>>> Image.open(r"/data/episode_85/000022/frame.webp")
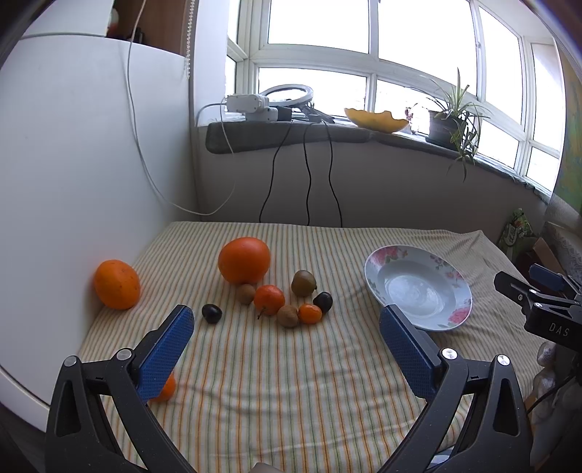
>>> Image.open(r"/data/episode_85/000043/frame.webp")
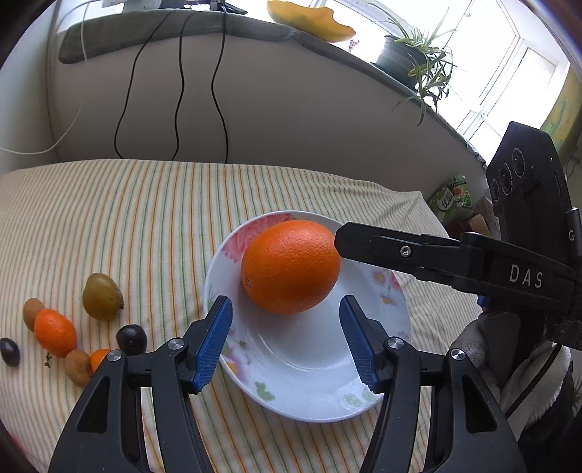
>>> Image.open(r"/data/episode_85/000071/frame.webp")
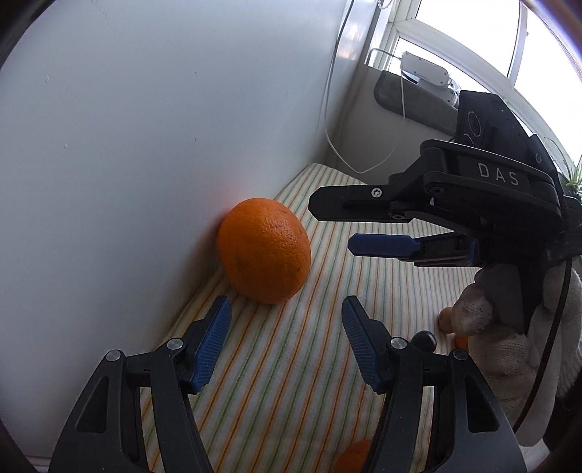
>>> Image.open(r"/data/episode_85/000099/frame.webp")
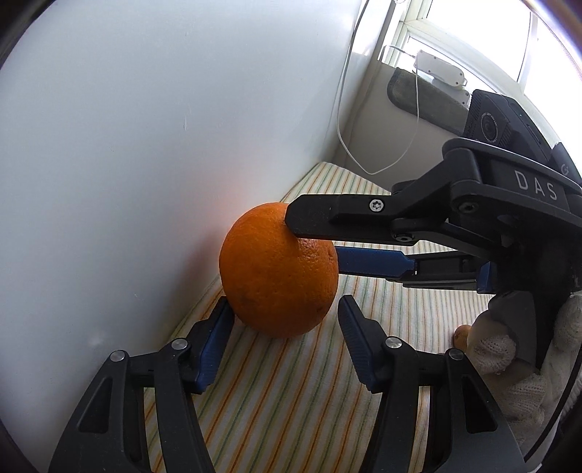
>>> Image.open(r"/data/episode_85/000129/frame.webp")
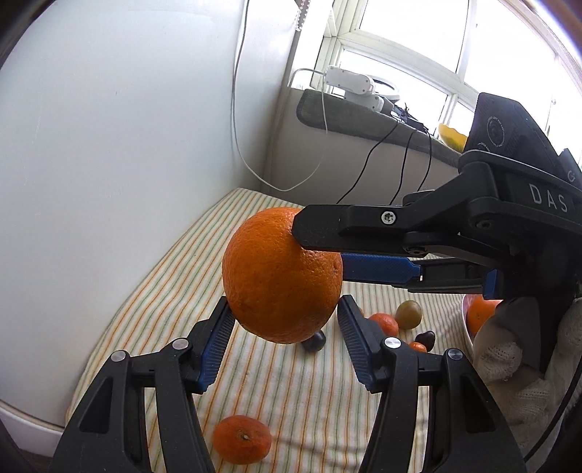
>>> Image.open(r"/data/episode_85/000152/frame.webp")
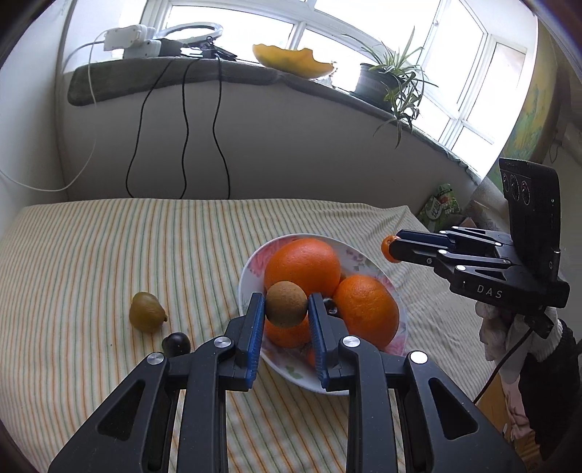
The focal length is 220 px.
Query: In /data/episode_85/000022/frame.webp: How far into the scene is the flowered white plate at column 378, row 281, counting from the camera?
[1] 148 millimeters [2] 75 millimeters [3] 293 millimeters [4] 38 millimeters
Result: [3] 293 millimeters
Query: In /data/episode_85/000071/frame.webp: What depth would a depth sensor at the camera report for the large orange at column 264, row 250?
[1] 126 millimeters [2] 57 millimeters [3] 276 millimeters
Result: [1] 126 millimeters
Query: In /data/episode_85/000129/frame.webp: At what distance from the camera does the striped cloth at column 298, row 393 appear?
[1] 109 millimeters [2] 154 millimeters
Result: [2] 154 millimeters
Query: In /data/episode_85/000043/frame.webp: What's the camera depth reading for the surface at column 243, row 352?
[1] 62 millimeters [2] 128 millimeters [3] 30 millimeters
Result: [2] 128 millimeters
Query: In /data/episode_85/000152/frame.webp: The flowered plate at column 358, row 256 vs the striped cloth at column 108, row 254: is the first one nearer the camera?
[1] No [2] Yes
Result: [1] No
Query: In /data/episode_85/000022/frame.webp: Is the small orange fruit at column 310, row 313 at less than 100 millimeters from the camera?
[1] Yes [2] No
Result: [2] No
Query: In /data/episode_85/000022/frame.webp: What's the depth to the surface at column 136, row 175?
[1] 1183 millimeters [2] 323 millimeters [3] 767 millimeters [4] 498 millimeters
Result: [2] 323 millimeters
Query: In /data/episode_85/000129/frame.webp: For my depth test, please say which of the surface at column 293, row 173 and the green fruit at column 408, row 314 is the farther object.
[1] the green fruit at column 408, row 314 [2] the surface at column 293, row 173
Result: [2] the surface at column 293, row 173
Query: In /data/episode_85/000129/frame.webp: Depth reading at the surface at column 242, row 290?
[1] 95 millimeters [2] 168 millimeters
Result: [1] 95 millimeters
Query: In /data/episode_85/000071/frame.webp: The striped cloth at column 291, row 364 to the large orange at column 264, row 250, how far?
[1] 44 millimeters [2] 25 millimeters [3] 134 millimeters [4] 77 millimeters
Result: [4] 77 millimeters
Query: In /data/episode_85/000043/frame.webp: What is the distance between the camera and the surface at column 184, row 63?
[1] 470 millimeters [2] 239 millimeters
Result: [2] 239 millimeters
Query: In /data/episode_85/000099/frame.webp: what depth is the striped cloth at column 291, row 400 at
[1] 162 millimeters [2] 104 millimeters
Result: [2] 104 millimeters
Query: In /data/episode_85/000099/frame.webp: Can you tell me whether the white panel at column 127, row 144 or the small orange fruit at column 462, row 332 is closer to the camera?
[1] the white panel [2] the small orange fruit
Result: [1] the white panel
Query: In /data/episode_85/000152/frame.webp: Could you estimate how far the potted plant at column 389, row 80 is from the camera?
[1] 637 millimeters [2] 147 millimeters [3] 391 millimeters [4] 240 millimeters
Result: [3] 391 millimeters
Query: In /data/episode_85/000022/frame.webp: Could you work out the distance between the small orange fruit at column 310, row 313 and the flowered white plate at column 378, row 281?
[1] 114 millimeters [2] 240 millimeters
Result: [1] 114 millimeters
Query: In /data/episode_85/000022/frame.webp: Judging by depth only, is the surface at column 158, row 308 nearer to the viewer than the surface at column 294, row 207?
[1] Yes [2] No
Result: [1] Yes
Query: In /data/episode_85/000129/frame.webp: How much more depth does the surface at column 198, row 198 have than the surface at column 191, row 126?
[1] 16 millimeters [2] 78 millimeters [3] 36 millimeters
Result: [2] 78 millimeters
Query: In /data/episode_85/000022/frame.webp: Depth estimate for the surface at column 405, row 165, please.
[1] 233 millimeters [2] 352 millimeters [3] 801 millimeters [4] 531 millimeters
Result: [4] 531 millimeters
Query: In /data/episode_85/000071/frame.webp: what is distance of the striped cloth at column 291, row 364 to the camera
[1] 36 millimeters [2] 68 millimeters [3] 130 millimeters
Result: [3] 130 millimeters
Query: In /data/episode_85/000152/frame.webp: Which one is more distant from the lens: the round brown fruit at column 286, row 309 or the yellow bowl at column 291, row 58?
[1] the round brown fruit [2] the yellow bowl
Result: [2] the yellow bowl
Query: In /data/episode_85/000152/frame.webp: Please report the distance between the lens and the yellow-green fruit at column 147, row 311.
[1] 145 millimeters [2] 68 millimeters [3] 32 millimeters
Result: [1] 145 millimeters
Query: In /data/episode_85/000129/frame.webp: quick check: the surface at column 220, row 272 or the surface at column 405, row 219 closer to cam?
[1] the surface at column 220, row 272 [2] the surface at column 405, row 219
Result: [2] the surface at column 405, row 219
